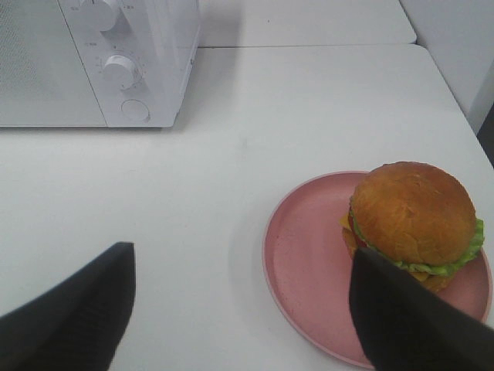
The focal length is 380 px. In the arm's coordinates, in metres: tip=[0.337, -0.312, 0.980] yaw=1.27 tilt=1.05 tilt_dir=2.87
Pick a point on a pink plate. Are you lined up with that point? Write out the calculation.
Pink plate: at (309, 262)
Spot straight below the gripper: below the image
Offset right in the image ≈ 0.059 m
Offset up in the image ≈ 0.122 m
Image right, in the arm's axes = (cos(yaw), sin(yaw)) = (cos(1.27), sin(1.27)) = (0.296, 0.955)
Image up, in the arm's axes = (-sin(yaw), cos(yaw)) = (-0.955, 0.296)
Move = offset right × image right + offset up × image up = 0.059 × (0.296, 0.955) + 0.122 × (-0.955, 0.296) = (-0.099, 0.092) m
Goal = tip + move = (0.337, -0.312) + (-0.099, 0.092) = (0.238, -0.220) m
Length of the move = √((-0.099)² + 0.092²) = 0.135 m
Lined up (within 0.02 m)? 0.135 ≥ 0.02, so no
